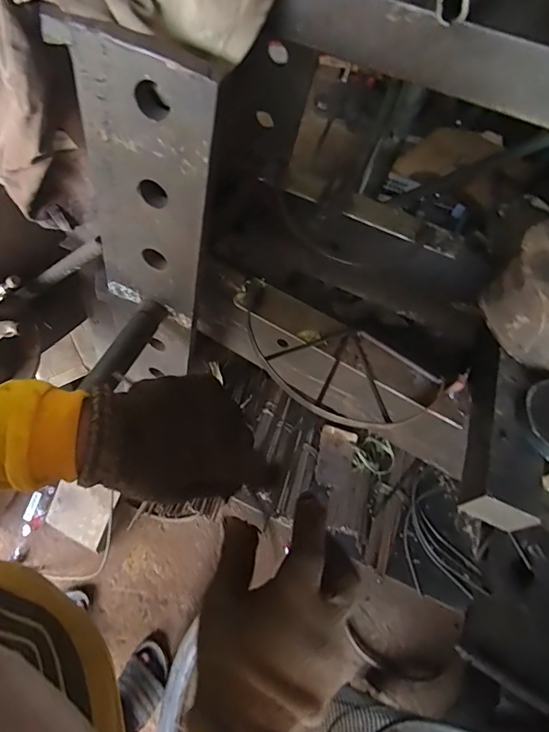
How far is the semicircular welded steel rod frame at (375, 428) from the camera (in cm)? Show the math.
Edges: (239, 299), (427, 412)
True size ≈ 23.8 cm
Size in pixels = √((427 - 239)² + (412 - 299)²) = 219 px
Focal length ≈ 470 px
Depth = focal length · true size / size in pixels = 470 · 23.8 / 219 = 51.1 cm
